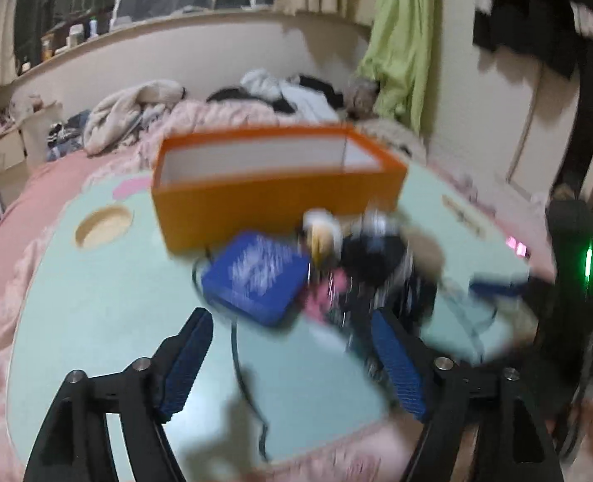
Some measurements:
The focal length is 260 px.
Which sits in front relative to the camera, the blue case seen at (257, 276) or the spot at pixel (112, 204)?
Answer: The blue case seen at (257, 276)
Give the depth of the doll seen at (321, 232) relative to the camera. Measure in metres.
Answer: 0.193 m
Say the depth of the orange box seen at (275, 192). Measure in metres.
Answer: 0.198 m
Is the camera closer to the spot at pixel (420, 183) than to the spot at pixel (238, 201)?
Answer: No
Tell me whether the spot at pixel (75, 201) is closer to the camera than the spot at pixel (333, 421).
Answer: No
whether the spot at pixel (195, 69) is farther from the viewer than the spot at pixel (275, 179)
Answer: Yes
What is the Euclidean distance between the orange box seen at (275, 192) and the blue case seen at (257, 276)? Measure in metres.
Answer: 0.067 m
